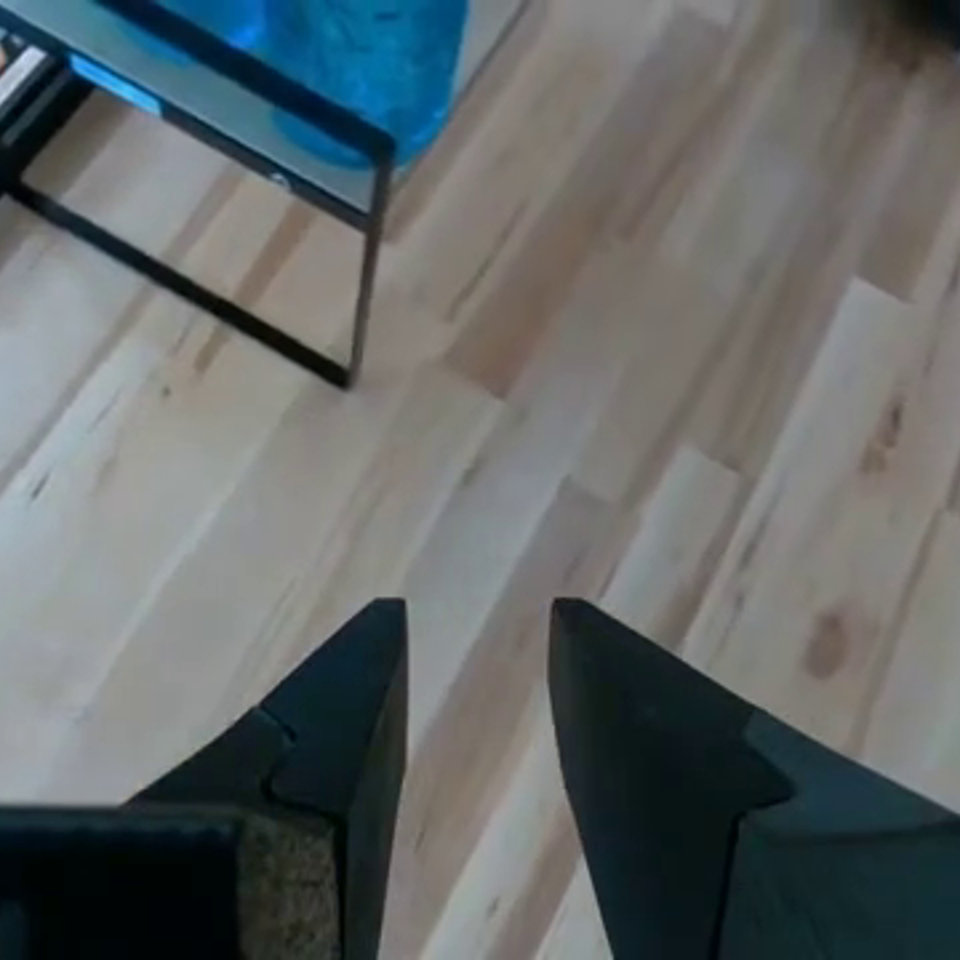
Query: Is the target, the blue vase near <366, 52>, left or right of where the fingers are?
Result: left
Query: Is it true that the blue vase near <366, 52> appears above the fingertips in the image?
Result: yes
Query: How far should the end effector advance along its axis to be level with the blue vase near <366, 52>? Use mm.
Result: 175 millimetres
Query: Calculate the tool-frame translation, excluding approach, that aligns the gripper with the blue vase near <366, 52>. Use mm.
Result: left by 23 millimetres, then up by 88 millimetres
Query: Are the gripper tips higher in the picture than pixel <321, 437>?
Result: no
